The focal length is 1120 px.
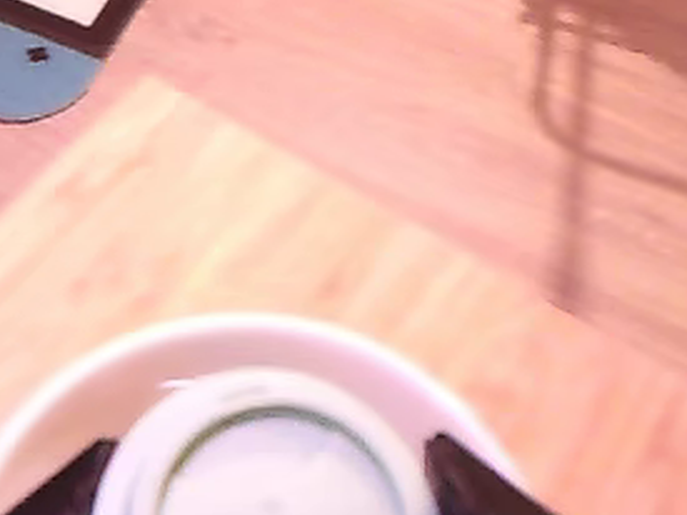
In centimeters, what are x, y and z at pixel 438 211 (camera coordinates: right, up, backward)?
(10.0, 4.9, -121.0)

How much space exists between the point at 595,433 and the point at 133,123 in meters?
0.13

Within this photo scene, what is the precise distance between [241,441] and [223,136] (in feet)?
0.60

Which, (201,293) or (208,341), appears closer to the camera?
(208,341)

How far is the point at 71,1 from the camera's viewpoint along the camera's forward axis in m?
1.26

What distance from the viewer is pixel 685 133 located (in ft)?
4.39

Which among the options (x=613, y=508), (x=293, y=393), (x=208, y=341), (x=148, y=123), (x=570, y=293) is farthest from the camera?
(x=570, y=293)

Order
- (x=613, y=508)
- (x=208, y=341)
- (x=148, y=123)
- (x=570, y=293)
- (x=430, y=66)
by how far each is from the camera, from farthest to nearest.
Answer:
(x=430, y=66) → (x=570, y=293) → (x=148, y=123) → (x=613, y=508) → (x=208, y=341)

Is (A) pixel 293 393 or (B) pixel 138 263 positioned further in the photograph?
(B) pixel 138 263

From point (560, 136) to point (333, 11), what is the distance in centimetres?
30.0

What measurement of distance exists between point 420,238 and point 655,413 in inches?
2.61

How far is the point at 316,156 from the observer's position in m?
1.22

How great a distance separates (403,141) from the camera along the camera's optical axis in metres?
1.25

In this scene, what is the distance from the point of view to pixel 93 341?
248mm

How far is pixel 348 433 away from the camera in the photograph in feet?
0.37

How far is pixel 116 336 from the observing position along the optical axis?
250mm

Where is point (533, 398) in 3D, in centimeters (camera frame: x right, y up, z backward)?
(4.2, -3.2, -26.1)

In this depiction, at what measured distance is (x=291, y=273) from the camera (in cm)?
26.8

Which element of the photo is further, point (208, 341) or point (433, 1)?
point (433, 1)

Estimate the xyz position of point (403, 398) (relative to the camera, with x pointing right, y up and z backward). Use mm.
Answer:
(9, -21, -169)

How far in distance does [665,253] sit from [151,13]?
62.5 cm

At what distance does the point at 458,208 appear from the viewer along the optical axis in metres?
1.22
